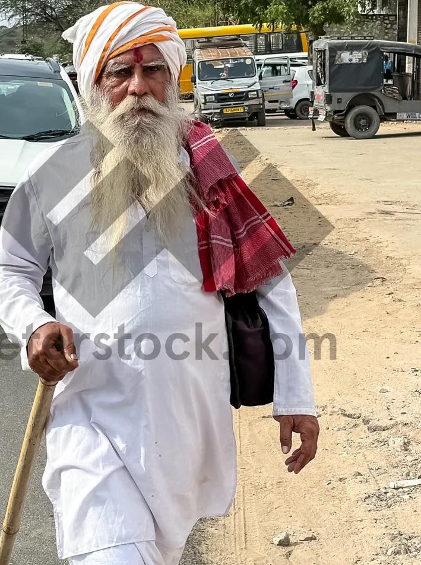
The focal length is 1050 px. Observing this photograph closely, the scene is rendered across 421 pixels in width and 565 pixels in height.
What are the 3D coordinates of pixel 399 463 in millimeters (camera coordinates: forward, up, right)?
(4571, -771, 808)

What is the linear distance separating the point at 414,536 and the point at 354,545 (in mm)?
225

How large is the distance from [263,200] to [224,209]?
12.5 metres

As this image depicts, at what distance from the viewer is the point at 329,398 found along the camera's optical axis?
18.2 ft

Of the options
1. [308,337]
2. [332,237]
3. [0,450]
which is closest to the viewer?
[0,450]

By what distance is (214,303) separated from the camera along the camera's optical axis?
8.01ft

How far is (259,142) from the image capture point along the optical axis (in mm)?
25213

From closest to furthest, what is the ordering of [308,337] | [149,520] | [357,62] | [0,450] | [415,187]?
[149,520] → [0,450] → [308,337] → [415,187] → [357,62]

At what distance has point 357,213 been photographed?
12.8m

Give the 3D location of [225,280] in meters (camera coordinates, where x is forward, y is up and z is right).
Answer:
(2.36, 0.00, 0.03)

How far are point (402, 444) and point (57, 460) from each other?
271 centimetres

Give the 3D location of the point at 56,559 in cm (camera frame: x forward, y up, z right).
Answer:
(366, -96, -53)

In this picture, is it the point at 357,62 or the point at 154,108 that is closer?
the point at 154,108

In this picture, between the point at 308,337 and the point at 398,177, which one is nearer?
the point at 308,337

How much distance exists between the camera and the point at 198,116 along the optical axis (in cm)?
277

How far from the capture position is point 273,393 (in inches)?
98.7

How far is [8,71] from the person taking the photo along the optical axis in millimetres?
8136

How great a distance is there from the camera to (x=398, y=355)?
6.35 meters

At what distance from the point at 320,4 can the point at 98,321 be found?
33.9 metres

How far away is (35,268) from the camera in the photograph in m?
2.56

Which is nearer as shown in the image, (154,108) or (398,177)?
(154,108)

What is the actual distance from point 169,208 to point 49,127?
5.39m

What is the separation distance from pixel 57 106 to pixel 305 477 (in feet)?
14.2
